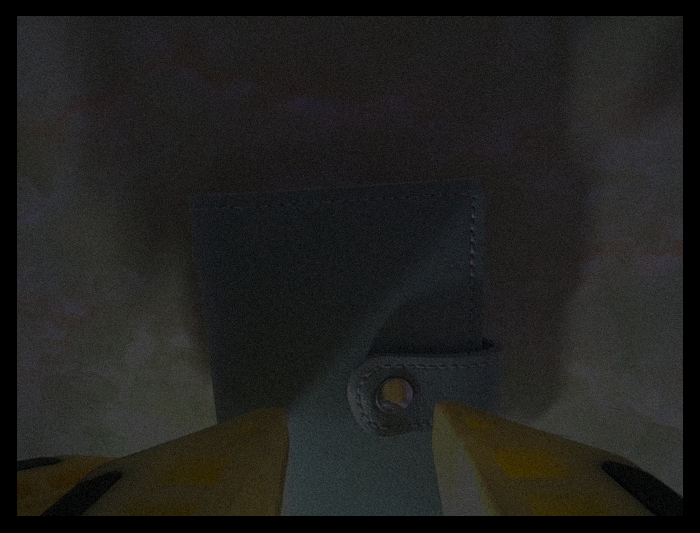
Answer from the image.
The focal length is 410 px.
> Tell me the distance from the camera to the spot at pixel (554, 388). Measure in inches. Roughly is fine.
About 5 in.
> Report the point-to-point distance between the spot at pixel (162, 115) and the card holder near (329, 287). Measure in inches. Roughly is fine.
About 3 in.
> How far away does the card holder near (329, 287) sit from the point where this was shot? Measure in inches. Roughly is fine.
About 4 in.
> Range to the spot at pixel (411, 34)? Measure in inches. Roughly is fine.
About 4 in.
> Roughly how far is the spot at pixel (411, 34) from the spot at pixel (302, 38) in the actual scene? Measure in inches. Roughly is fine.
About 1 in.
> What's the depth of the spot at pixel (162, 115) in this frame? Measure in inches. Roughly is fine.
About 4 in.
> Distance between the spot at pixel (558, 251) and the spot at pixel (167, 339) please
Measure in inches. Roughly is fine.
About 5 in.
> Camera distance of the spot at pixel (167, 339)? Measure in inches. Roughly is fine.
About 5 in.
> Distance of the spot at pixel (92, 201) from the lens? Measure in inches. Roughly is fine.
About 5 in.
